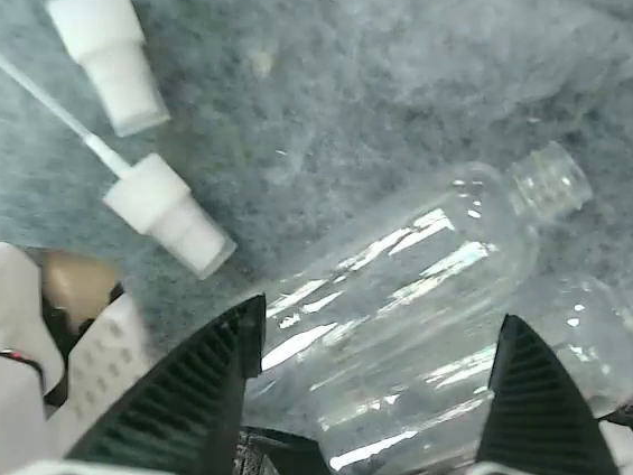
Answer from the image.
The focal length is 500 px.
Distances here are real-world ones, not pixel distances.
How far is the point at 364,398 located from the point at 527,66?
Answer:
12.7 cm
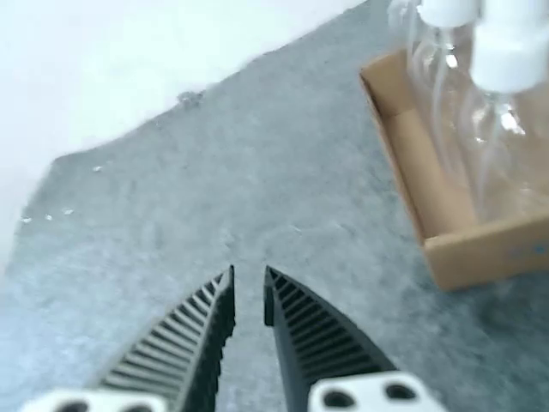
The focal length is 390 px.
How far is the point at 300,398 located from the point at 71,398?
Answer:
4.3 cm
